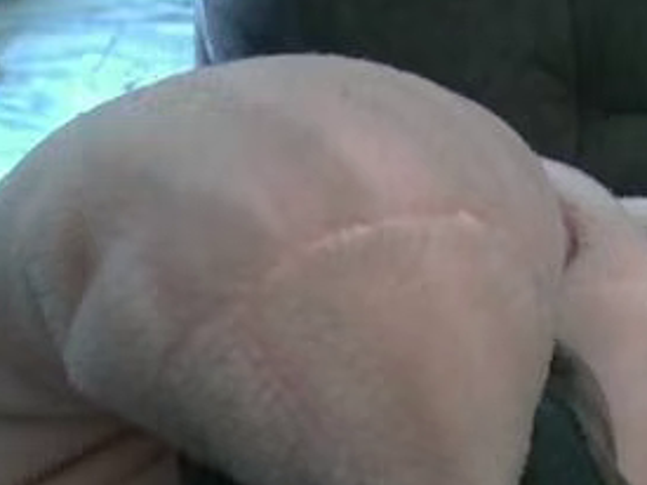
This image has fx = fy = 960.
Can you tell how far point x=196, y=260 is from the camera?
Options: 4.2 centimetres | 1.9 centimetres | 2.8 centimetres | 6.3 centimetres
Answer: 6.3 centimetres
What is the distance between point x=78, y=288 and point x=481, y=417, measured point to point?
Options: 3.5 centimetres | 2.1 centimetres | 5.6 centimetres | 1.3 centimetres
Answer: 3.5 centimetres
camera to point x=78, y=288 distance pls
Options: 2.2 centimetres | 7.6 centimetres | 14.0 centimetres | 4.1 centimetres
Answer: 7.6 centimetres
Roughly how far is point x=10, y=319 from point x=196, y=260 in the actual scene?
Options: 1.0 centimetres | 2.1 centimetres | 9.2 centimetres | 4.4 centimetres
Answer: 4.4 centimetres
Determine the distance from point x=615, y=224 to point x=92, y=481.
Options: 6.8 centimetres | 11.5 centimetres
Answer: 6.8 centimetres
